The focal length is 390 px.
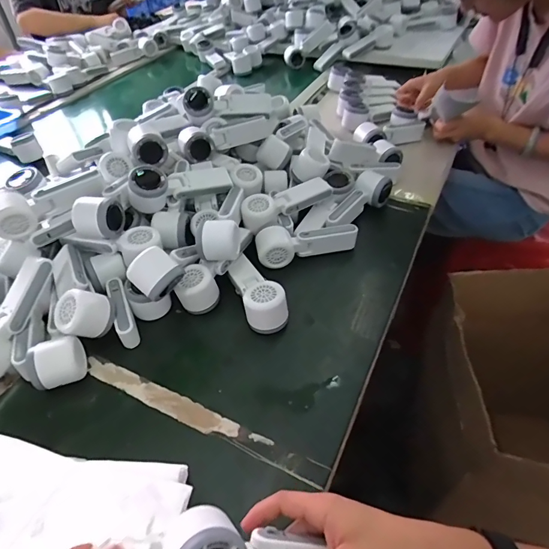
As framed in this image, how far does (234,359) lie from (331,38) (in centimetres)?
110.7

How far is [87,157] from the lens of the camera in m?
0.759

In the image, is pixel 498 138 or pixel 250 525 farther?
pixel 498 138

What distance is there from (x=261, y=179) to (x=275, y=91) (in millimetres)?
933

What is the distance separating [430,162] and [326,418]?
2.012 ft

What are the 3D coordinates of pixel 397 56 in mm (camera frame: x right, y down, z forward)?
(370, -660, 1188)

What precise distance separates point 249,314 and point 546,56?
707mm

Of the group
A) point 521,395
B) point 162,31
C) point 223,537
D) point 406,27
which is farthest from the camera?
point 162,31

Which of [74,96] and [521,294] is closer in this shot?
[521,294]

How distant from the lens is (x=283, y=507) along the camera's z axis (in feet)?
1.096

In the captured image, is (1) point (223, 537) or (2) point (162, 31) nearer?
(1) point (223, 537)

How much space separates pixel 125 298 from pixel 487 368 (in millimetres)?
1003

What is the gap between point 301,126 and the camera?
0.806 m

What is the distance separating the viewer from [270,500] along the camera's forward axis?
1.118 ft

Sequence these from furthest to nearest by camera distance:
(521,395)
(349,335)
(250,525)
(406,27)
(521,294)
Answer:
1. (406,27)
2. (521,395)
3. (521,294)
4. (349,335)
5. (250,525)

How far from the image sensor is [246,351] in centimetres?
54.1

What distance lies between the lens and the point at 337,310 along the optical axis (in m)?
0.581

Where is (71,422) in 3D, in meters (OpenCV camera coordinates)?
(-0.241, 0.176, 0.468)

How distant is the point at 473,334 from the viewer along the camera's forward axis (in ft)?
3.512

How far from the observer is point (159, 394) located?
1.625 ft

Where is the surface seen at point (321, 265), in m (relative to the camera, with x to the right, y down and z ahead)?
(0.078, -0.014, 0.654)

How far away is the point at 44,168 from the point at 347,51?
3.014ft

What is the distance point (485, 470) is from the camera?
2.067 feet
